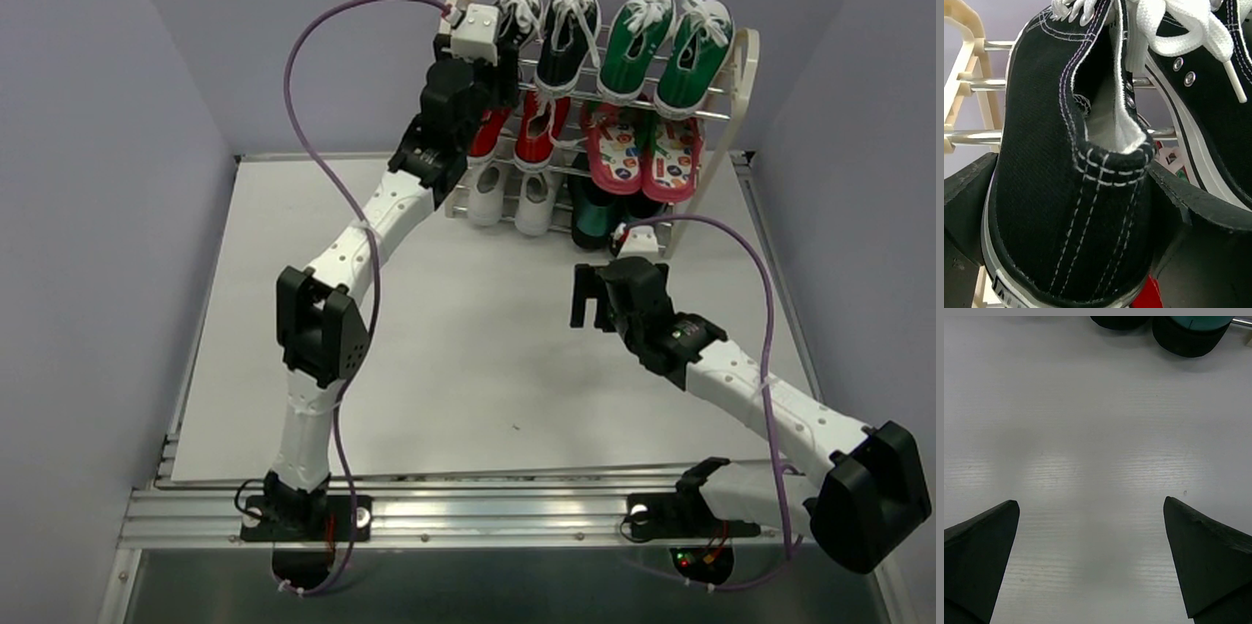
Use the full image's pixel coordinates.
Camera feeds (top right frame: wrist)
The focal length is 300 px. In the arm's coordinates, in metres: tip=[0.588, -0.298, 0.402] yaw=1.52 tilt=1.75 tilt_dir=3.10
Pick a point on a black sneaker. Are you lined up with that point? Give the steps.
Black sneaker: pixel (1070, 199)
Going straight down, the gripper lands at: (1068, 159)
Offset right in the image: about 0.001 m
Offset up in the image: about -0.051 m
Image right, in the arm's axes = (cos(yaw), sin(yaw)) = (cos(1.52), sin(1.52)) = (0.051, 0.999)
Image up, in the arm's axes = (-sin(yaw), cos(yaw)) = (-0.999, 0.051)
Move = offset right * image right + offset up * image up = 0.001 * (0.051, 0.999) + (-0.051) * (-0.999, 0.051) = (0.051, -0.002) m
Target = tip + move = (0.588, -0.298) + (0.051, -0.002) = (0.639, -0.300) m
Length of the move = sqrt(0.051^2 + (-0.002)^2) = 0.051 m
Lined up (within 0.02 m)? 0.051 >= 0.02, so no
